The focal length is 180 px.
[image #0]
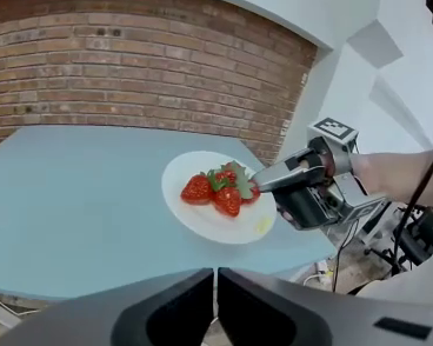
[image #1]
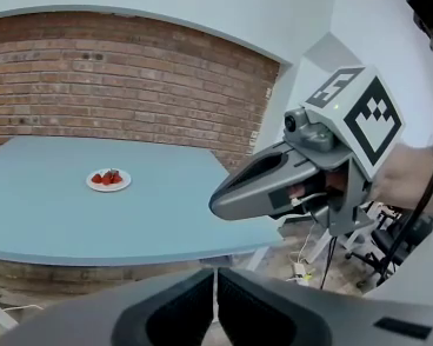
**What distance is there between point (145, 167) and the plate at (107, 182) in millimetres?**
Around 209 mm, point to point.

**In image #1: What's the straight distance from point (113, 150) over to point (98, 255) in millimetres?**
They're about 628 mm apart.

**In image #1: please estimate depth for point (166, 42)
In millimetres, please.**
810 mm, roughly.

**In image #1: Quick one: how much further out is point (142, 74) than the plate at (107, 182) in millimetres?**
Roughly 316 mm.

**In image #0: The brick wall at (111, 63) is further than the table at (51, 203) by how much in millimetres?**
Estimated 321 mm.

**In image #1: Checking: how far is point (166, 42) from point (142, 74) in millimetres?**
The distance is about 208 mm.

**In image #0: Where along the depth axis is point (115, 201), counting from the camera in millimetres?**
The camera is 411 mm from point (115, 201).

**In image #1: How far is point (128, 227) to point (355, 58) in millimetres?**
Estimated: 1464 mm.

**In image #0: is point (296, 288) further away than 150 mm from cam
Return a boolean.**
false

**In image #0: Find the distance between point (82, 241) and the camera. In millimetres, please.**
Looks like 293 mm.

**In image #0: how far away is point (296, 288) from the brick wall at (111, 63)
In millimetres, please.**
Straight line: 956 mm.

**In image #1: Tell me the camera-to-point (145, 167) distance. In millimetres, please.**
725 mm.

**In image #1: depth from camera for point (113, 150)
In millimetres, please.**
810 mm or so.

